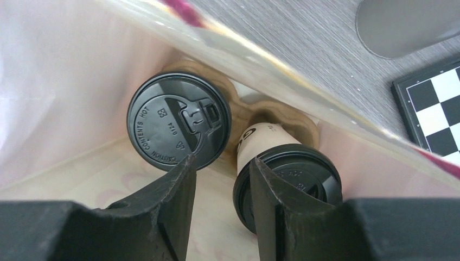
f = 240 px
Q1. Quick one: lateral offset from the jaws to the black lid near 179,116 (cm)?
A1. left: 3.6

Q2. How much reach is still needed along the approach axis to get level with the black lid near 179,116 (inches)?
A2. 2.1

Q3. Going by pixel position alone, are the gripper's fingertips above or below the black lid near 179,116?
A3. below

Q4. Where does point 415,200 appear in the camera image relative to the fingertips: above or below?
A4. below

